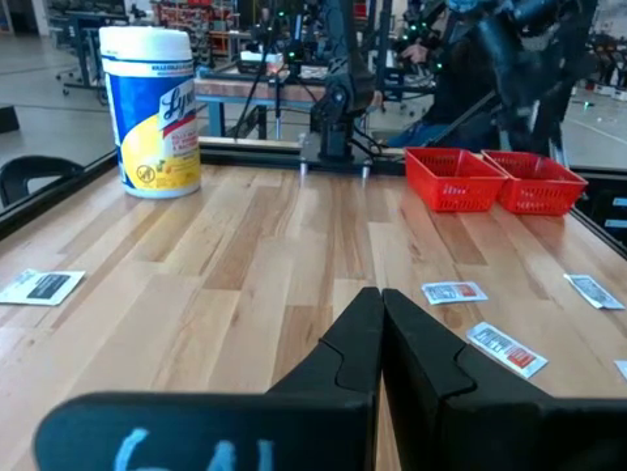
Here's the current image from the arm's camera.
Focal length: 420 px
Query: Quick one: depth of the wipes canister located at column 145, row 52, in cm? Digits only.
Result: 50.1
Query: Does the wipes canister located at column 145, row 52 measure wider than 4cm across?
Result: Yes
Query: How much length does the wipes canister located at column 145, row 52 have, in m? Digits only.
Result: 0.210
